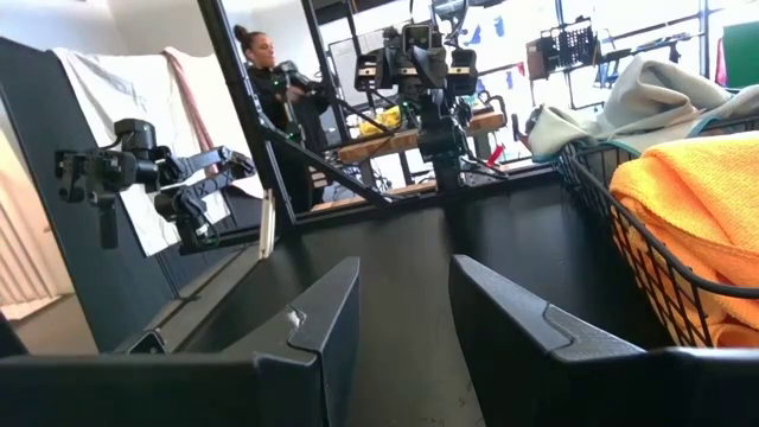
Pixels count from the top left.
Looking at the image, how far left or right of the fingertips is the orange microfiber cloth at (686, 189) in cm? No need to be exact.
Right: 20 centimeters.
Distance the end effector must still advance to draw even with the orange microfiber cloth in cm? No need to be exact.
15 centimeters.
